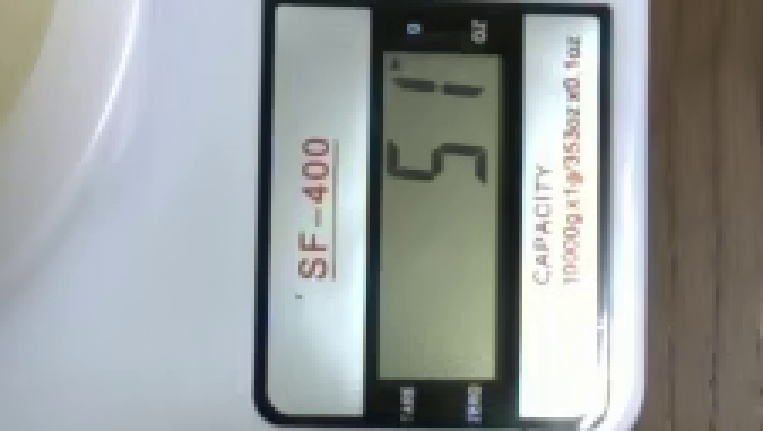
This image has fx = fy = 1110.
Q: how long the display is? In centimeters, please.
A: 5
